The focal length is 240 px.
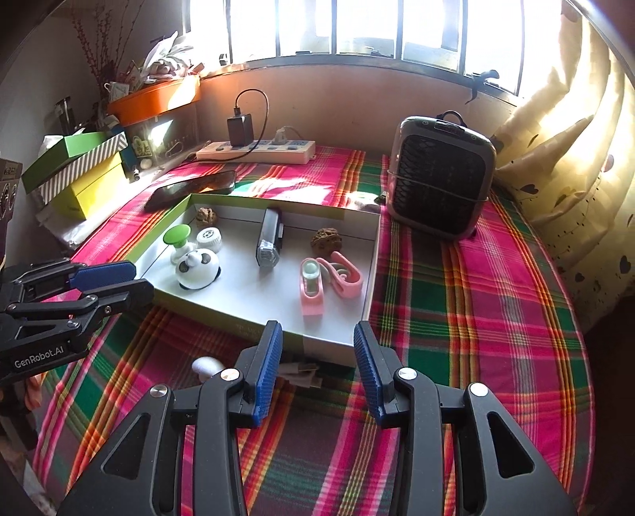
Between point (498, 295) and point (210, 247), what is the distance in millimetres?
313

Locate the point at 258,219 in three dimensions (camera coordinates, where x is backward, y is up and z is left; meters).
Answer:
(-0.282, 0.056, 0.068)

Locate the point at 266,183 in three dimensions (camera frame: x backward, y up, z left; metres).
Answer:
(-0.360, 0.129, 0.076)

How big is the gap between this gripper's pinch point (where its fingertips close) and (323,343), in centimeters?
2.1

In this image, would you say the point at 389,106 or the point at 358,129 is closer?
the point at 389,106

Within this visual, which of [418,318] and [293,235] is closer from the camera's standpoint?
[418,318]

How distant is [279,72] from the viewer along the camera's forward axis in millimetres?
436

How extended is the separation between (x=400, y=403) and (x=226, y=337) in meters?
0.154

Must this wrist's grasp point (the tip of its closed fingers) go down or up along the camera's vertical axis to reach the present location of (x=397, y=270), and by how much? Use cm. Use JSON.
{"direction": "up", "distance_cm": 3.3}

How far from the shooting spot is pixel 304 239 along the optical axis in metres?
0.262

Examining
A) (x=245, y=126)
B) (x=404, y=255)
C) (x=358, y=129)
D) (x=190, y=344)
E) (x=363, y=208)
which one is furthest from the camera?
(x=358, y=129)

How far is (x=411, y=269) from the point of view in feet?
0.770

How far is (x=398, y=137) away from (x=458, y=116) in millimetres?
91

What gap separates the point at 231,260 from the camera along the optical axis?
0.799ft

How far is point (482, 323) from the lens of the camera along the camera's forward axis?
18.6 centimetres

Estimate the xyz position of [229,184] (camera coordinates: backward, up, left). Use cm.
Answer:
(-34.4, 12.5, 13.1)

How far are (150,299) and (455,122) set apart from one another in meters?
0.574

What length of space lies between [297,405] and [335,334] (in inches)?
2.47

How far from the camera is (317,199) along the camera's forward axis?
0.324 metres

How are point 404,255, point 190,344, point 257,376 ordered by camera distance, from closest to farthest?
point 257,376 < point 190,344 < point 404,255

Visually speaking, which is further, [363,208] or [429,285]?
[363,208]

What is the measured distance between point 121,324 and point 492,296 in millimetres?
384

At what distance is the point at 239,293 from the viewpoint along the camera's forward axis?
213mm

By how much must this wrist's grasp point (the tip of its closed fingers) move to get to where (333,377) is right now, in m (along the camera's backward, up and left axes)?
(-0.033, -0.043, -0.012)

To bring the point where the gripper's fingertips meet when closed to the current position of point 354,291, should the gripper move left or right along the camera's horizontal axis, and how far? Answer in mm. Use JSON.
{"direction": "right", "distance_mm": 31}

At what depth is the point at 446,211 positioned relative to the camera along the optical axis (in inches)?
9.30

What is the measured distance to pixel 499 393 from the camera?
13.7 cm
